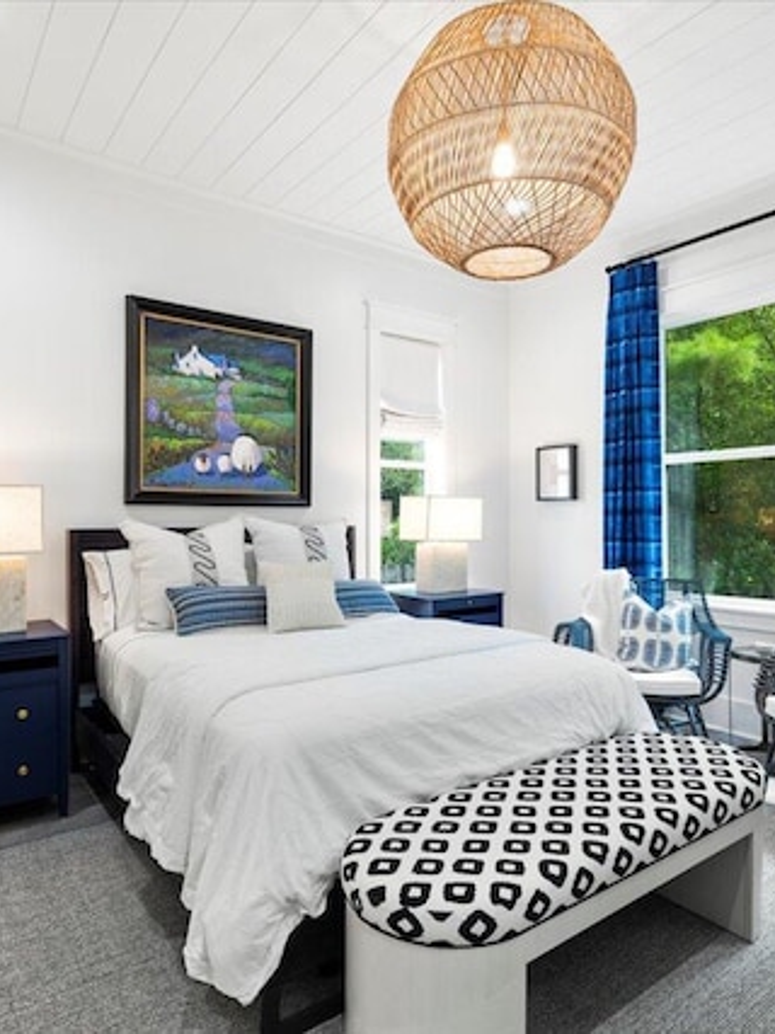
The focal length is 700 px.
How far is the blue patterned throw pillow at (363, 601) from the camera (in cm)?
340.8
